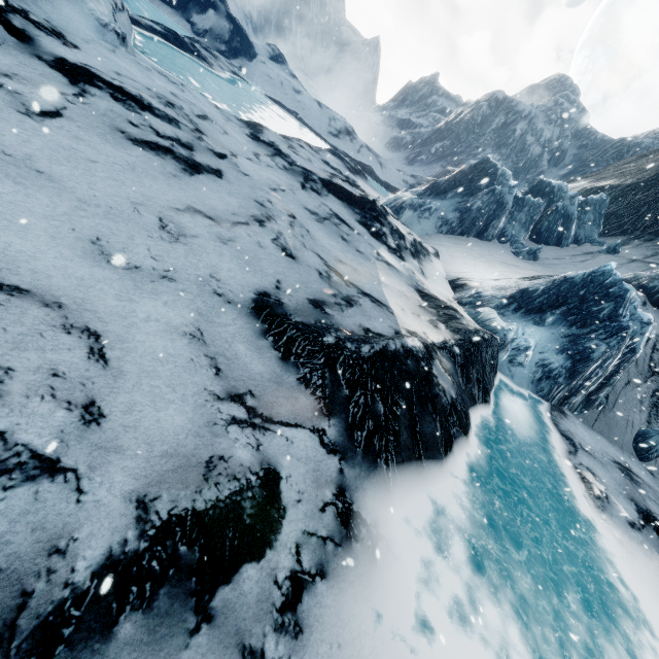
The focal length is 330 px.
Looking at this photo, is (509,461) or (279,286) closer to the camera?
(279,286)

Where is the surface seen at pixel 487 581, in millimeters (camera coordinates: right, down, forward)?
(2758, 4393, 5750)

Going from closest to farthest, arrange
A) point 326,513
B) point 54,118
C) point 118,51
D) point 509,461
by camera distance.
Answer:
point 326,513 < point 54,118 < point 509,461 < point 118,51

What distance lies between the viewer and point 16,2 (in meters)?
9.42

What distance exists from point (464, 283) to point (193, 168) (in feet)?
50.1

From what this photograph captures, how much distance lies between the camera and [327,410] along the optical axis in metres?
5.58

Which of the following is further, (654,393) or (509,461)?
(654,393)

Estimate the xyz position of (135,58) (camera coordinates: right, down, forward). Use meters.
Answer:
(-7.97, -11.14, 13.53)

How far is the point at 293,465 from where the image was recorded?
14.8ft

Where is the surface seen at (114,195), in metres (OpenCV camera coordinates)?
(-4.21, -2.63, 6.46)

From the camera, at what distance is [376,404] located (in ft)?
20.2

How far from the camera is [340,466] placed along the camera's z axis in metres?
5.08

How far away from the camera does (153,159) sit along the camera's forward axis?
8469 millimetres

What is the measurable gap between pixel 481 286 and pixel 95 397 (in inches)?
759

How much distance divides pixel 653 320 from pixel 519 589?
56.9 feet

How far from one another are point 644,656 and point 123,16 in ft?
104

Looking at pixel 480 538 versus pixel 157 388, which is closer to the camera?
pixel 157 388

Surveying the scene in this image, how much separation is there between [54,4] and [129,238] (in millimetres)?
12049

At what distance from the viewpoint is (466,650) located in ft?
15.0

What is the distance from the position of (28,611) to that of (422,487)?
554cm

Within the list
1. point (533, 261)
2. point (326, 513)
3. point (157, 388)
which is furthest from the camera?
point (533, 261)

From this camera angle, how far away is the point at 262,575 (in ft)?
11.3

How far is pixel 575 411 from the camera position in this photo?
15.5 m
